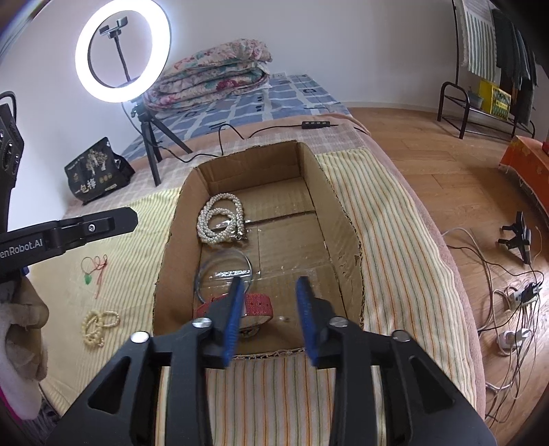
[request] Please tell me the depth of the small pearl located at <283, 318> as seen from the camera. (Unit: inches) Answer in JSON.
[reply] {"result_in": 7.3}
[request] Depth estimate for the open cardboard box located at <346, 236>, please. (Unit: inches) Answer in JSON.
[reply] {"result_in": 7.1}
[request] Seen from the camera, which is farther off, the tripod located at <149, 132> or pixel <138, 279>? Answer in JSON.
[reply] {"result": "tripod located at <149, 132>"}
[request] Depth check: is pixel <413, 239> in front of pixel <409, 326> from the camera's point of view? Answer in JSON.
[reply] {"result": false}
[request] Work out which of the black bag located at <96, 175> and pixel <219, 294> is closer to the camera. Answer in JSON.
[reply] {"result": "pixel <219, 294>"}
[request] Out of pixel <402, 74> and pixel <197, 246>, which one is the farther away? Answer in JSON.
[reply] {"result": "pixel <402, 74>"}
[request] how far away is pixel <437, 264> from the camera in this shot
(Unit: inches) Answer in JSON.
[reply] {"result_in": 7.2}
